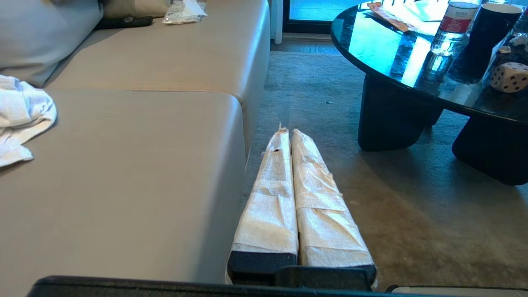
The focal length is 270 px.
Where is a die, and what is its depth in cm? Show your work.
Pixel: (508, 81)
Opposite edges: (509, 62), (509, 92)
Apparent size = 92 − 62 = 30 px
Physical size ≈ 6.5 cm
Depth = focal length × physical size ÷ apparent size = 270 × 6.5 ÷ 30 = 58.5 cm
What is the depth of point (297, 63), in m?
1.677
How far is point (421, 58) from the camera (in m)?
0.724
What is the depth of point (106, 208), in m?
0.382
